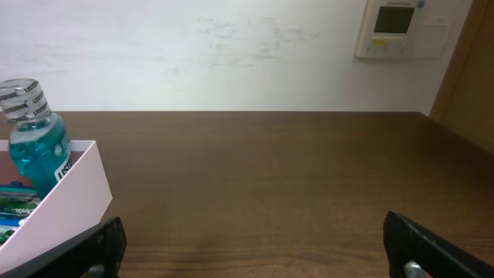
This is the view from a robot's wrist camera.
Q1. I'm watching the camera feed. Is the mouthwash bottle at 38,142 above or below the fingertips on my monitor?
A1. above

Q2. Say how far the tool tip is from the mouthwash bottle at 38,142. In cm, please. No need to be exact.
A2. 23 cm

